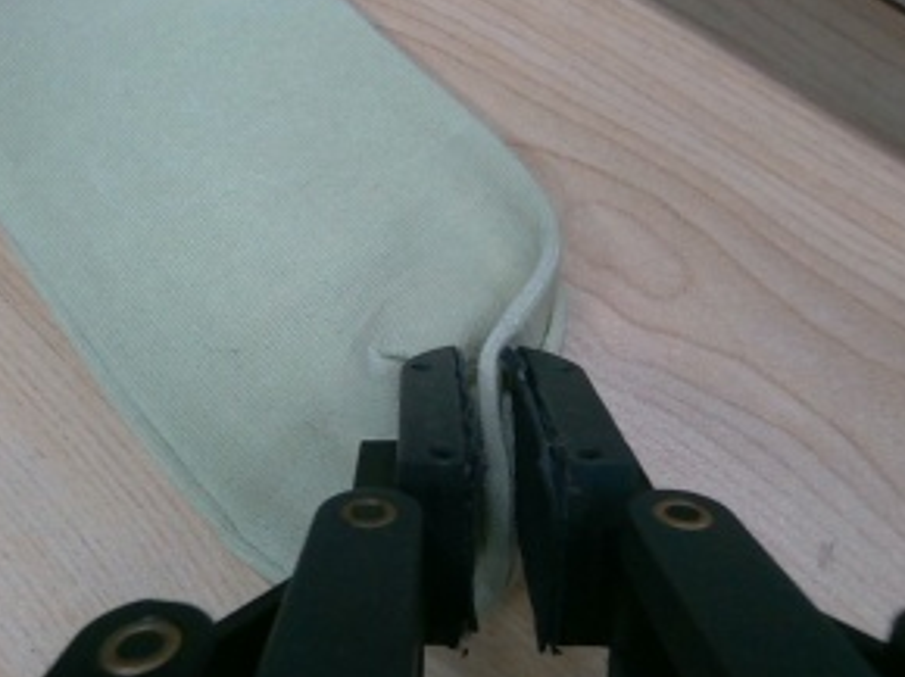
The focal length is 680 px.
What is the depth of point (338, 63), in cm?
11.6
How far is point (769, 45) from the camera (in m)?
0.13
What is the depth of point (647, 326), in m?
0.12
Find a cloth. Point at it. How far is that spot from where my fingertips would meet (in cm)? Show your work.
Where the fingertips would meet: pixel (483, 401), depth ~ 11.2 cm
Cloth: pixel (276, 219), depth ~ 10.7 cm
Ahead = object depth - fingertip depth = 10.7 - 11.2 = -0.5 cm
Right of the fingertips ~ -3.3 cm
Down from the fingertips ~ -2.9 cm
Straight-line distance = sqrt(ahead**2 + right**2 + down**2) = sqrt((-0.5)**2 + (-3.3)**2 + (-2.9)**2) = 4.4 cm
